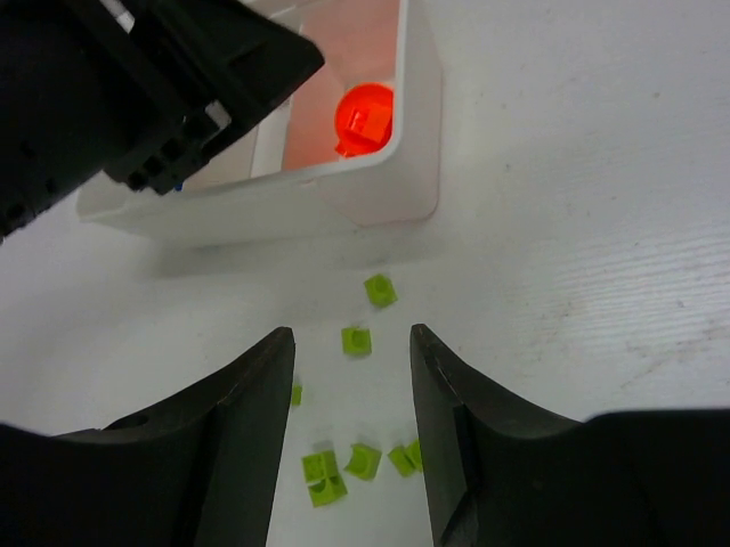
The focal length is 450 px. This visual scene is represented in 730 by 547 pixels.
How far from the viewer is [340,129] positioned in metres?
0.297

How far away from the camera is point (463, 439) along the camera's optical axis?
0.071m

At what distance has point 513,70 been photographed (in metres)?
0.297

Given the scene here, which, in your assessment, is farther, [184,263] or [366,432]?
[184,263]

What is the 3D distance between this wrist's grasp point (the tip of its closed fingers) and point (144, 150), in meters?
0.109

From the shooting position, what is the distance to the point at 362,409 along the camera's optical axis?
0.284 m

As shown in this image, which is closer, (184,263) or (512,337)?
(512,337)

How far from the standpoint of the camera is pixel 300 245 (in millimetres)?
341

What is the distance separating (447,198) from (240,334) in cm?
18.5

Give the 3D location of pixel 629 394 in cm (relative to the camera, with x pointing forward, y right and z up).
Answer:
(22.1, 13.0, -5.9)

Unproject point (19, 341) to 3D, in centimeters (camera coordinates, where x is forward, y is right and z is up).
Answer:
(48.6, -37.9, -7.1)

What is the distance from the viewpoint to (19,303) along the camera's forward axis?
50.7 cm

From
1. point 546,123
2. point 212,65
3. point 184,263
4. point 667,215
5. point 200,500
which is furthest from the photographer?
point 184,263

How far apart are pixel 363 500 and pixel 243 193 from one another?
0.194 m

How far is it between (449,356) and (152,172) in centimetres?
14.8

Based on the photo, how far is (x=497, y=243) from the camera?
0.892ft

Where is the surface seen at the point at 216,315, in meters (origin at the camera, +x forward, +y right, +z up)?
(0.363, -0.122, -0.031)

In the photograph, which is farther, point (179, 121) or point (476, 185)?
point (476, 185)

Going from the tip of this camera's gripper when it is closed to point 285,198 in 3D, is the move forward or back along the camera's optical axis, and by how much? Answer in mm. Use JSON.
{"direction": "forward", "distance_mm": 111}

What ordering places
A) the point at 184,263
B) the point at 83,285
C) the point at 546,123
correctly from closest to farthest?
the point at 546,123 < the point at 184,263 < the point at 83,285

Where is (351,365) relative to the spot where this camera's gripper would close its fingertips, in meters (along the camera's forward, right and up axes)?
(0.146, -0.005, -0.039)

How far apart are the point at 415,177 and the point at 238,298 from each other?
0.182 meters

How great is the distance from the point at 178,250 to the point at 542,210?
0.307 m

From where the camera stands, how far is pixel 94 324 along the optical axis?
17.09 inches

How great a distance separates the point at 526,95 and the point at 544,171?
57 mm

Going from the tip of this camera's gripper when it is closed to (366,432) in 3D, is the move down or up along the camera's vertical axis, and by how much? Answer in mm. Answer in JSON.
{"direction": "down", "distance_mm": 77}

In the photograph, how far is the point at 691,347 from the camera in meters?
0.215
